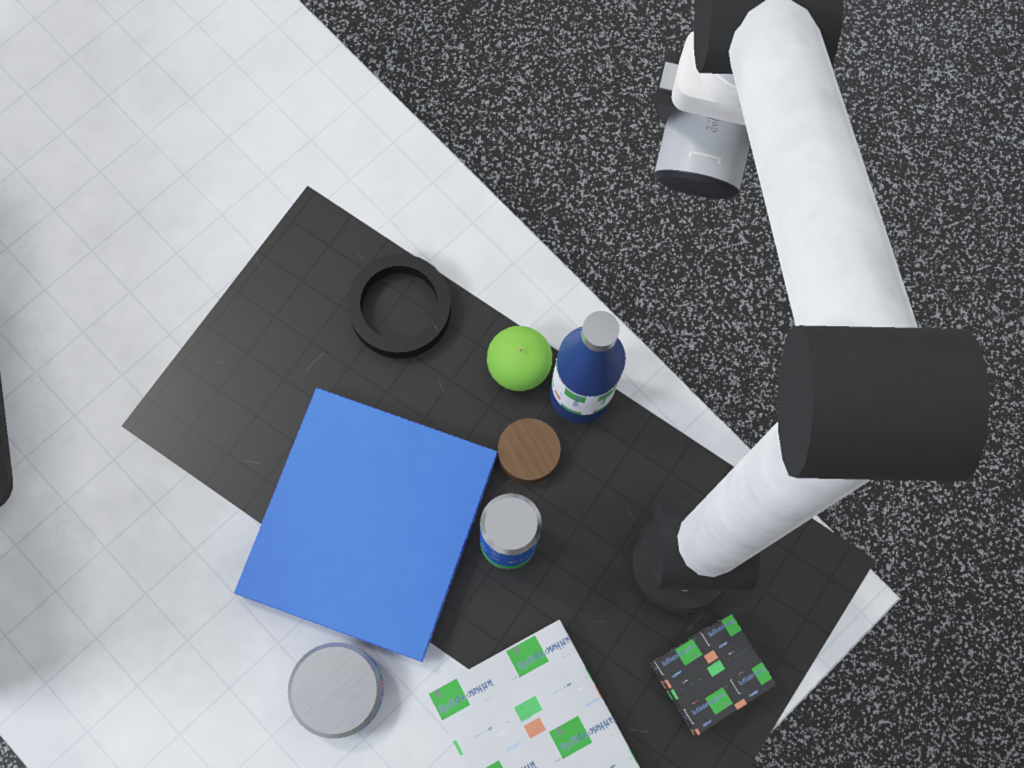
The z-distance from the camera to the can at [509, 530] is 1.115 m.
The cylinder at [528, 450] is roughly 0.058 m across.
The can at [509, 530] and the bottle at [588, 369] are 0.153 m apart.
